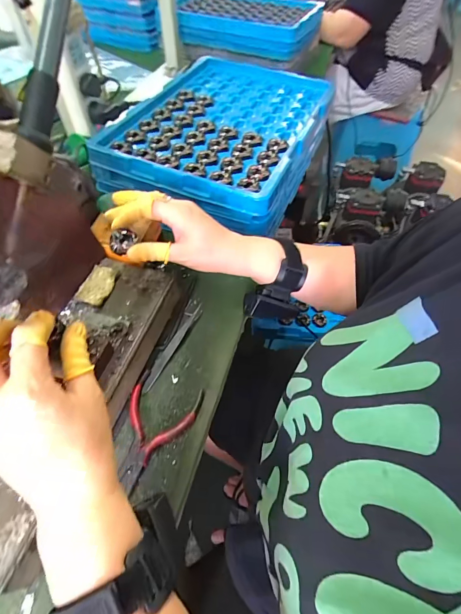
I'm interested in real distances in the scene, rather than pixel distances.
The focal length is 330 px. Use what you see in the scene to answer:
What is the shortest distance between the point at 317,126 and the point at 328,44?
0.738 metres

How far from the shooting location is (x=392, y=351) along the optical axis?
0.737 feet

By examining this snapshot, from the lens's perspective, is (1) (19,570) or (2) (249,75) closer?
(1) (19,570)

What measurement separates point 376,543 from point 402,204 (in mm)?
905

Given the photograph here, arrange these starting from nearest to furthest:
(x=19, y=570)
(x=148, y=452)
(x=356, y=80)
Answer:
1. (x=19, y=570)
2. (x=148, y=452)
3. (x=356, y=80)

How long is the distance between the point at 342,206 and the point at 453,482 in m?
0.885

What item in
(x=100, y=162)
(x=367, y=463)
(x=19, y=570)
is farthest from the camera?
(x=100, y=162)

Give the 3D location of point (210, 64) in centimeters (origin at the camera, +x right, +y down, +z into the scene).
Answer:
(-3.9, -47.0, 63.1)

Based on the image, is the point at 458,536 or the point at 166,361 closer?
the point at 458,536

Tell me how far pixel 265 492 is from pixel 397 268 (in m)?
0.249

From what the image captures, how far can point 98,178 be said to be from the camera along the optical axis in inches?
18.62

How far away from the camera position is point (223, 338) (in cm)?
39.1

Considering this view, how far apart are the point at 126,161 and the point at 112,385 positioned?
11.91 inches

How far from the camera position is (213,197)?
41.5cm

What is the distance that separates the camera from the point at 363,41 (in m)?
1.133

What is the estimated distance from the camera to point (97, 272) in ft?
1.235

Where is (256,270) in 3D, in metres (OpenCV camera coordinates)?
(0.029, -0.041, 0.370)

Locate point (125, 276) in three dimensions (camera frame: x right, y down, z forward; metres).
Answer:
(-0.122, -0.036, 0.380)

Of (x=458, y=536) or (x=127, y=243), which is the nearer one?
(x=458, y=536)

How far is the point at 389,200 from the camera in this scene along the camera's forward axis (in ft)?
2.860

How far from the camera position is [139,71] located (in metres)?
0.841

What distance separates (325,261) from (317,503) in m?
0.257

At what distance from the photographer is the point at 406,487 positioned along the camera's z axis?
176mm
